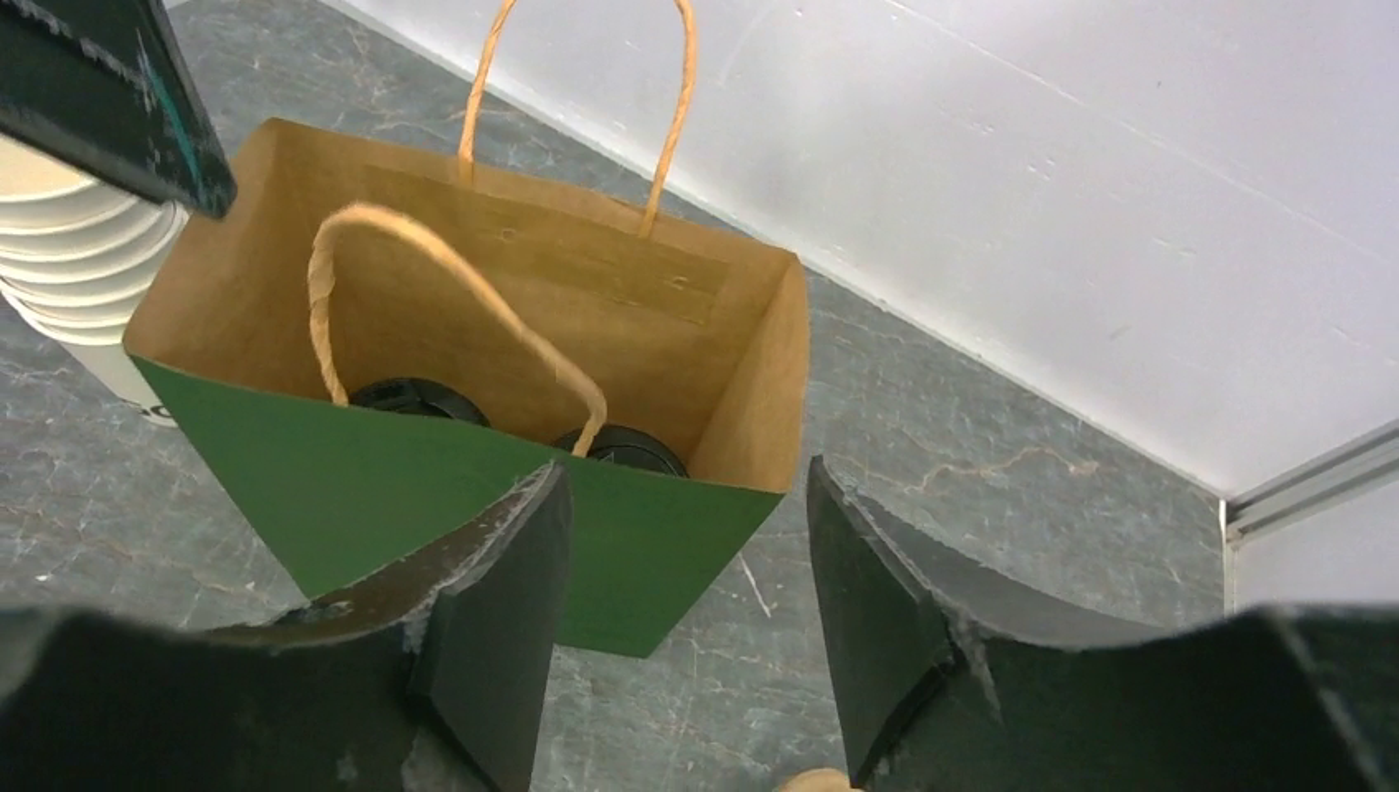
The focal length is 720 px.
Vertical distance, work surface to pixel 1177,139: 24.0 cm
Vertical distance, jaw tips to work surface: 33.9 cm
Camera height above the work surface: 46.9 cm
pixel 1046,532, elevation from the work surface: 0.0 cm
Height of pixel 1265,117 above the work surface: 27.6 cm
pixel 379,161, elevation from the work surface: 26.4 cm
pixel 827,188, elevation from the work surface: 6.8 cm
